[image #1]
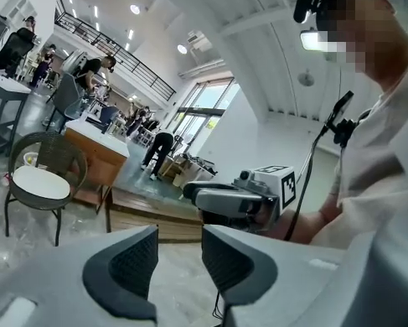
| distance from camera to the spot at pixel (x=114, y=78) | 489.5 cm |
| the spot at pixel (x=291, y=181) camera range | 20.1 cm |
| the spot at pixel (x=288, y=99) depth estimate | 198.2 cm |
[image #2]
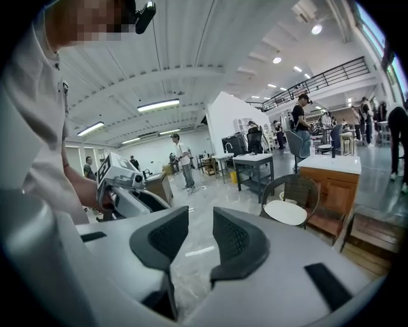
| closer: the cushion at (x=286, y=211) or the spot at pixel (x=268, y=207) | the cushion at (x=286, y=211) |
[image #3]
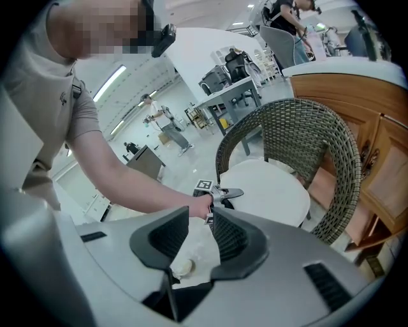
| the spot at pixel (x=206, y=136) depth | 240.8 cm |
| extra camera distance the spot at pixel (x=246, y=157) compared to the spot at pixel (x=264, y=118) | 76.5 cm |
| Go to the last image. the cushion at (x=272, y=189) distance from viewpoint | 34.2 cm |
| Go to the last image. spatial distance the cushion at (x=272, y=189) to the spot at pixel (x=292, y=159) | 14.7 cm |
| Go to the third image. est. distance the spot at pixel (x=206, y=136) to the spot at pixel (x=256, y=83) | 286.2 cm |
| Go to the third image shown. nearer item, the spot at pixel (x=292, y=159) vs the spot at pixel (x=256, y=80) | the spot at pixel (x=292, y=159) |
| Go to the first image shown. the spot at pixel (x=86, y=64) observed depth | 93.2 cm |
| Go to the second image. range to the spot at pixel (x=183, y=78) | 189.5 cm |
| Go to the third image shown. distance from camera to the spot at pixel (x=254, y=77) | 258.9 cm |
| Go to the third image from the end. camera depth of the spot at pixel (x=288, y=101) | 201.9 cm |
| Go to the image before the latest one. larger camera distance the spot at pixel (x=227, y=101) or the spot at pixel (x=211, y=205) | the spot at pixel (x=227, y=101) |
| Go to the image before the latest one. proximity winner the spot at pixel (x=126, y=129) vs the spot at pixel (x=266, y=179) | the spot at pixel (x=266, y=179) |
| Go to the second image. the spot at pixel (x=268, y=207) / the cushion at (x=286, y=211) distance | 18.1 cm |
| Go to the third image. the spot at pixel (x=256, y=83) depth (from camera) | 267.6 cm |
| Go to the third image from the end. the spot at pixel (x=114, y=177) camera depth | 100.7 cm |
